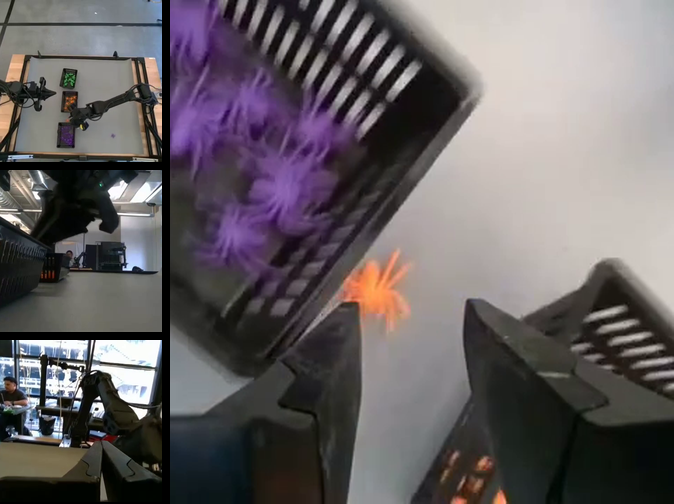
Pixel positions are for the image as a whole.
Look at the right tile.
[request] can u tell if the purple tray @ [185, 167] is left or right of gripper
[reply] I'd say left.
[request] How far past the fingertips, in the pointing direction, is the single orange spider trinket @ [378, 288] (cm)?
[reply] About 6.8 cm, forward only.
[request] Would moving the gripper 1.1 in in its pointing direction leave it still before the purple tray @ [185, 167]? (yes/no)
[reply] Yes
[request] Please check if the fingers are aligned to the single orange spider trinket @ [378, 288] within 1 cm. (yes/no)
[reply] No
